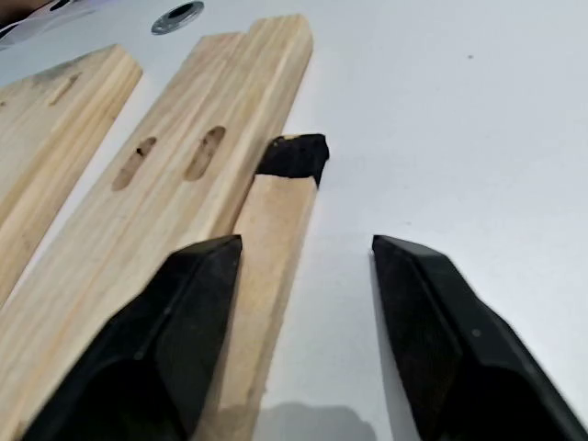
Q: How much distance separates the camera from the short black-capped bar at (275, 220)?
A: Its depth is about 10.9 cm.
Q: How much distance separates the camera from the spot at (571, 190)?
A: Its depth is about 9.5 cm.
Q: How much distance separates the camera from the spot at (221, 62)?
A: Its depth is about 16.8 cm.
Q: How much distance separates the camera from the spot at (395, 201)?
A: Its depth is about 11.1 cm.
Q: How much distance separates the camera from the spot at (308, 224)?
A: Its depth is about 11.5 cm.
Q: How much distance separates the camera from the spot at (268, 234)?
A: Its depth is about 10.6 cm.
